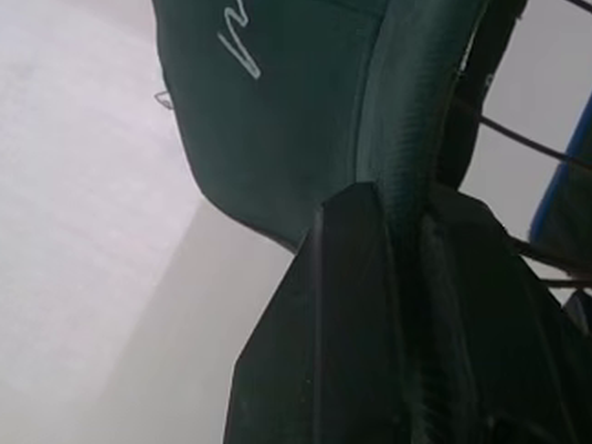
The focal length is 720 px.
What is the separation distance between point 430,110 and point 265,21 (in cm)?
7.0

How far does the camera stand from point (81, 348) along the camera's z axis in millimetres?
752

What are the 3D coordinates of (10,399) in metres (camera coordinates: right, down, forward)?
(-0.286, 0.176, 0.754)

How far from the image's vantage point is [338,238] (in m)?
0.08

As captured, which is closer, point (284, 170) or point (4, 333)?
point (284, 170)

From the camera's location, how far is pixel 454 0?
85 mm

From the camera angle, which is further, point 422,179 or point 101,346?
point 101,346

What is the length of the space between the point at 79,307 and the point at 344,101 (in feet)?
2.18

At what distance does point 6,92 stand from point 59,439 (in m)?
0.36

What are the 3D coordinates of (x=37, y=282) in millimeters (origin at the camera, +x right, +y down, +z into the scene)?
(-263, 60, 756)

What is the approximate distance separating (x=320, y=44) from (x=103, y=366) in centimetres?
66.8

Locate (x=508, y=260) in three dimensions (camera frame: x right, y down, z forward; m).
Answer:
(0.022, 0.004, 0.075)

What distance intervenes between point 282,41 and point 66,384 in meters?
0.68

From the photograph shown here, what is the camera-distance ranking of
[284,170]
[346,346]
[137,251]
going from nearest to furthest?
[346,346] < [284,170] < [137,251]

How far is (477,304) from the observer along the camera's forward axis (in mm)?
71

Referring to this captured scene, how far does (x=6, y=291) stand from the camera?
0.76m

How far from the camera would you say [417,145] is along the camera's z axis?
0.09m

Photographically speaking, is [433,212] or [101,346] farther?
[101,346]

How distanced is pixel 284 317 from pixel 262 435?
12 mm

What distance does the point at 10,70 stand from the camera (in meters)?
0.76

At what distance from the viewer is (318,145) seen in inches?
5.94

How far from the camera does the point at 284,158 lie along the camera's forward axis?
0.16 m

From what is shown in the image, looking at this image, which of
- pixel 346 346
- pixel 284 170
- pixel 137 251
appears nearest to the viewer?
pixel 346 346
